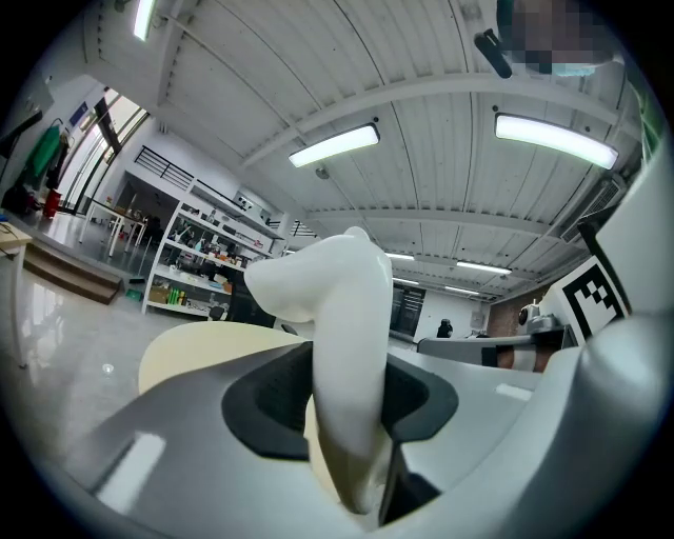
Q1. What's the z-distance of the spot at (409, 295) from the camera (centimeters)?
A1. 602.9

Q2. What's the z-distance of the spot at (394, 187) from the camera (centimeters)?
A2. 219.0

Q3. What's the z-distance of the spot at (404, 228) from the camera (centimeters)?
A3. 318.2

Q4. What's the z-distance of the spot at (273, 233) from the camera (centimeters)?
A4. 279.3

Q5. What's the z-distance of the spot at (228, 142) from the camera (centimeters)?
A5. 197.8

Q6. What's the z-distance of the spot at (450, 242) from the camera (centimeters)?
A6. 299.5

